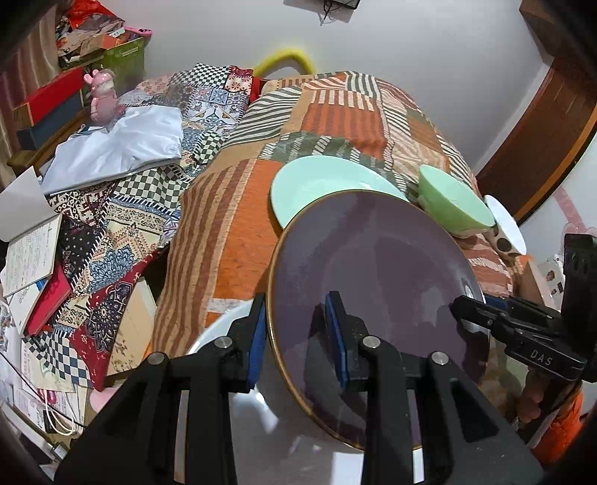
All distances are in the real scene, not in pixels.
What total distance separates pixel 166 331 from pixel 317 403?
0.17 metres

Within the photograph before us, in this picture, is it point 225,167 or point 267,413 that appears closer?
point 267,413

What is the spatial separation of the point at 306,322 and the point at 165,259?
0.27 m

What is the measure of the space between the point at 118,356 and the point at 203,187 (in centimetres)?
25.8

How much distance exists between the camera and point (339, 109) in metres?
0.43

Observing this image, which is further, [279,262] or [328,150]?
[328,150]

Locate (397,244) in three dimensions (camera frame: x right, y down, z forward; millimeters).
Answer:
(81, 3, 176)

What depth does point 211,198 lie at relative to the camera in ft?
0.77

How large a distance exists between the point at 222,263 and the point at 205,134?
0.50 m

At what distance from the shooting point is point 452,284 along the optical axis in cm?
16.9

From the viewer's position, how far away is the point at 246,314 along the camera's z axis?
140 mm

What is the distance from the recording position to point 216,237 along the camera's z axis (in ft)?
0.63

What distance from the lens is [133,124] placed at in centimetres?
45.7

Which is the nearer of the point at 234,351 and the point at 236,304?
the point at 234,351

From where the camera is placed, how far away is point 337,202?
0.17 m

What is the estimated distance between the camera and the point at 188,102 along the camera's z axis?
2.107 feet

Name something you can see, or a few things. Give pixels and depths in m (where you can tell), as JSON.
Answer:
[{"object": "mint plate", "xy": [328, 187]}, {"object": "white plate", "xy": [224, 332]}, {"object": "dark purple plate", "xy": [373, 269], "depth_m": 0.157}]

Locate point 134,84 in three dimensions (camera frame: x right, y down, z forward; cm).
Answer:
(-116.9, -111.3, 100.8)
